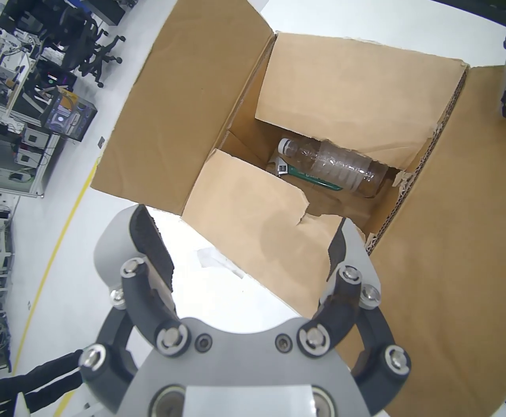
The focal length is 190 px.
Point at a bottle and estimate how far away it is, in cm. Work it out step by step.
Position in the image: (345, 168)
Edge pixels: (280, 142), (383, 184)
Apparent size = sqrt((383 - 280)^2 + (184 - 142)^2) = 111 px
Real size ≈ 17.6 cm
Distance = focal length * real size / apparent size = 190 * 17.6 / 111 = 30.1 cm
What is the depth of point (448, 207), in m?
0.150
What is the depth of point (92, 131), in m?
2.169
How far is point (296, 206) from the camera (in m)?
0.214
